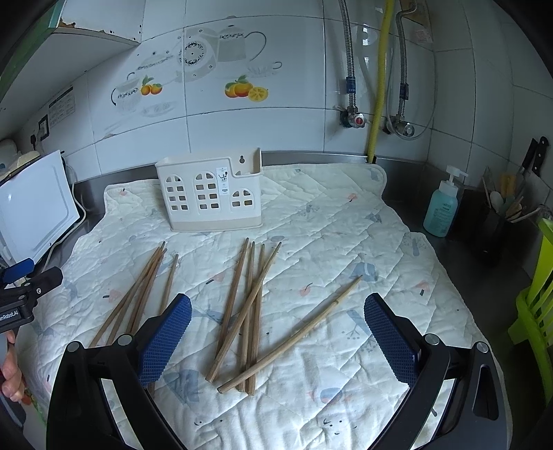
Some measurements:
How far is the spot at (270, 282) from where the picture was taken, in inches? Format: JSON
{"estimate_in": 11.4}
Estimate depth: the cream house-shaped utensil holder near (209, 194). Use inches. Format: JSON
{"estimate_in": 14.3}
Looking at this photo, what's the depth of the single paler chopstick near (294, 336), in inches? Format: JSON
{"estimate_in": 8.4}
